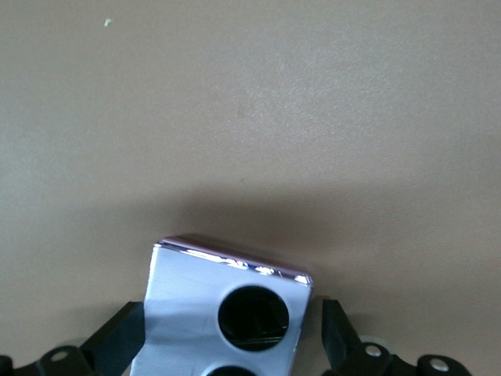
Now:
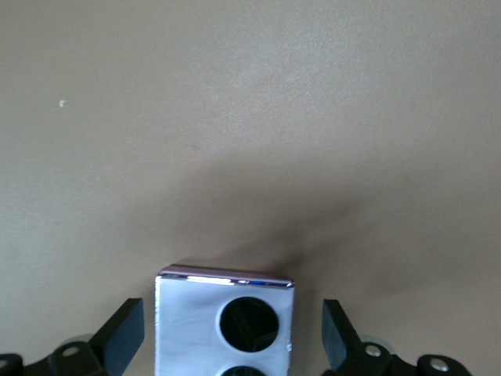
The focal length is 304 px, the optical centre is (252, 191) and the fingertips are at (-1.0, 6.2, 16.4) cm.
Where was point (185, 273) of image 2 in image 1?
[186, 246]
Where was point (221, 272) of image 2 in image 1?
[229, 252]
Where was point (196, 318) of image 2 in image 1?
[192, 300]
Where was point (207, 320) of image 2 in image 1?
[205, 305]
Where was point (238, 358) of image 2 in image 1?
[233, 356]
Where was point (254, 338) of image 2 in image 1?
[252, 337]
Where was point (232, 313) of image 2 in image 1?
[234, 304]
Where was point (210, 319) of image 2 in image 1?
[209, 305]
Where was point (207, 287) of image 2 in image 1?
[211, 265]
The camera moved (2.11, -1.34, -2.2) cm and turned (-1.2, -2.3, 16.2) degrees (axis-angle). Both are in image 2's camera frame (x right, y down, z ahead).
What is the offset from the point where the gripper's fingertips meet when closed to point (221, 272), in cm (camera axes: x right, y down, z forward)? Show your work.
Match in image 1: (229, 252)
Lens distortion: small
Corrected for the turn = (229, 252) rotated by (1.2, 2.3, -16.2) degrees = (258, 248)
Disparity in x = 258 - 221 = 37 px
Pixels from centre = 258 - 252 = 6 px
Depth = (focal length * move right - pixels from centre * move ahead) / disparity = (304 * 2.11 - 6 * (-2.2)) / 37 = (641.44 - (-13.2)) / 37 = 654.64 / 37 = 17.7 cm
Right of the camera = (x - centre x) * depth / focal length = (221 - 252) * 17.7 / 304 = -1.8 cm
Down from the camera = (y - centre y) * depth / focal length = (272 - 191) * 17.7 / 304 = 4.7 cm
From the fingertips = (right, down, depth) - fingertips = (-1.8, 4.7, 17.7) - (-1.0, 6.2, 16.4) = (-0.8, -1.5, 1.3) cm
Between the fingers? maybe
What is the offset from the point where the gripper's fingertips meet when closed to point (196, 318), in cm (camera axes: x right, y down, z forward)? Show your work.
Match in image 1: (192, 300)
Lens distortion: small
Corrected for the turn = (192, 300) rotated by (1.2, 2.3, -16.2) degrees = (236, 303)
Disparity in x = 236 - 196 = 40 px
Pixels from centre = 236 - 252 = -16 px
Depth = (focal length * move right - pixels from centre * move ahead) / disparity = (304 * 2.11 - (-16) * (-2.2)) / 40 = (641.44 - 35.2) / 40 = 606.24 / 40 = 15.2 cm
Right of the camera = (x - centre x) * depth / focal length = (196 - 252) * 15.2 / 304 = -2.8 cm
Down from the camera = (y - centre y) * depth / focal length = (318 - 191) * 15.2 / 304 = 6.3 cm
From the fingertips = (right, down, depth) - fingertips = (-2.8, 6.3, 15.2) - (-1.0, 6.2, 16.4) = (-1.8, 0.1, -1.2) cm
Between the fingers? yes
